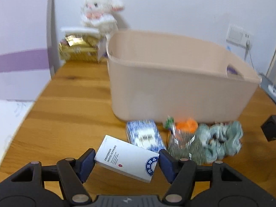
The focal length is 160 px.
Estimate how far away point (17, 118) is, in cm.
59.0
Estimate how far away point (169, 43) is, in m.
0.349
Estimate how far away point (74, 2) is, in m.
0.492
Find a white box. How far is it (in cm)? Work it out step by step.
Location: (127, 158)
Edge pixels: (120, 174), (131, 144)
Apparent size = √((131 - 120)² + (174 - 144)²) = 32 px
Physical size ≈ 2.7 cm
Distance = focal length · physical size / apparent size = 160 · 2.7 / 32 = 13.5 cm
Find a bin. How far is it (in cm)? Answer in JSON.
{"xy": [170, 90], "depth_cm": 21.0}
